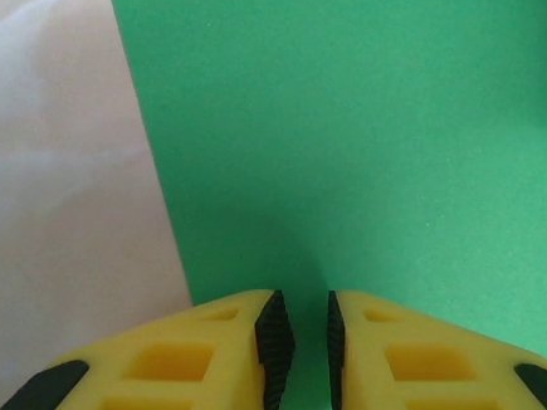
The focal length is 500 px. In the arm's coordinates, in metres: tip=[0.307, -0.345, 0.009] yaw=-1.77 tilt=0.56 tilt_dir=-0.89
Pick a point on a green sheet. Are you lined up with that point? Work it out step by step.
Green sheet: at (347, 1)
Going straight down, the gripper lands at: (299, 312)
Offset right in the picture ≈ 0.009 m
Offset up in the picture ≈ 0.060 m
Picture right, in the arm's axes = (cos(yaw), sin(yaw)) = (cos(-1.77), sin(-1.77)) = (-0.198, -0.980)
Picture up, in the arm's axes = (-sin(yaw), cos(yaw)) = (0.980, -0.198)
Move = offset right × picture right + offset up × picture up = 0.009 × (-0.198, -0.980) + 0.060 × (0.980, -0.198) = (0.057, -0.021) m
Target = tip + move = (0.307, -0.345) + (0.057, -0.021) = (0.364, -0.366) m
Length of the move = √(0.057² + (-0.021)²) = 0.061 m
Lined up (within 0.02 m)? 0.061 ≥ 0.02, so no
